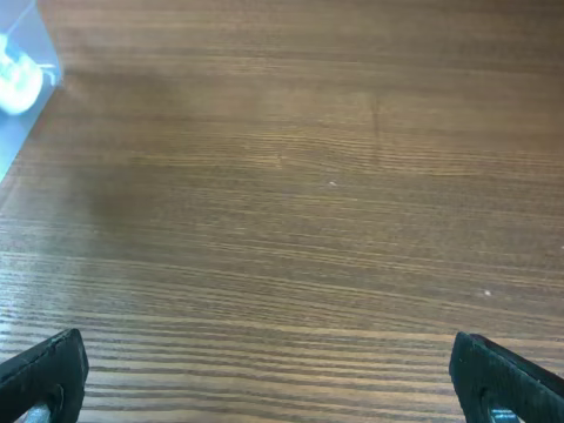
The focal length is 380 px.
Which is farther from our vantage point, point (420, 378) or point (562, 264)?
point (562, 264)

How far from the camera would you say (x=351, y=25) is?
415 mm

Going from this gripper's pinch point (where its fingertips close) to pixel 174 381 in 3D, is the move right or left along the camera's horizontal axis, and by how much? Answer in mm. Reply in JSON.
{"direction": "left", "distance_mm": 54}

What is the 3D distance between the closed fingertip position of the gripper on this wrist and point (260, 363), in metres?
0.115

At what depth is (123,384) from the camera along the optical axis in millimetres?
193

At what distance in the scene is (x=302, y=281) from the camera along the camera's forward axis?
229 mm

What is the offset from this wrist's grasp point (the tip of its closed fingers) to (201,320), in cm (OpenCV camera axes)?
(-4.4, 2.7, 12.0)

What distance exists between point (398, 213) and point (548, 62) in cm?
25.7

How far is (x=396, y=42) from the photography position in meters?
0.392

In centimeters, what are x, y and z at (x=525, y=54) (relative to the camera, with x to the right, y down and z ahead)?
(24.3, -15.7, 37.9)

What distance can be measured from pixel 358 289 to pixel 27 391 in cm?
18.1

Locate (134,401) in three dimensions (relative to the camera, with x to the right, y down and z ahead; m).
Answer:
(-0.074, 0.095, 0.189)

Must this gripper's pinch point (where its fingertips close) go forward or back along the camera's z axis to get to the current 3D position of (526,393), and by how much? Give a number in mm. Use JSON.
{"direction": "back", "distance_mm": 26}

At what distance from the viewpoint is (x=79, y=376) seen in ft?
0.297

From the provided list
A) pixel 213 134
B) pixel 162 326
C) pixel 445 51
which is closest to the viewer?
pixel 162 326

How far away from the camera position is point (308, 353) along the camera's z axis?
0.203 m

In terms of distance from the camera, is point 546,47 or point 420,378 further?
point 546,47

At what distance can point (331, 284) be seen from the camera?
228mm

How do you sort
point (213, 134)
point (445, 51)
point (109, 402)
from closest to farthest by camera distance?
1. point (109, 402)
2. point (213, 134)
3. point (445, 51)

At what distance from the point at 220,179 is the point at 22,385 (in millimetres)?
216

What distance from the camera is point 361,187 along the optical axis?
273 millimetres

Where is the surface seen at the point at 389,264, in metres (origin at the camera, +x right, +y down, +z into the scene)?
(0.066, 0.033, 0.235)

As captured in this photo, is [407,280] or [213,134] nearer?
[407,280]

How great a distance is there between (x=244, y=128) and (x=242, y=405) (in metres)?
0.206

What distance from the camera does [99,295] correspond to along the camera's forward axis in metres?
0.224

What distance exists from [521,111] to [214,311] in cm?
30.2

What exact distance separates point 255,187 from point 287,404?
0.143 m
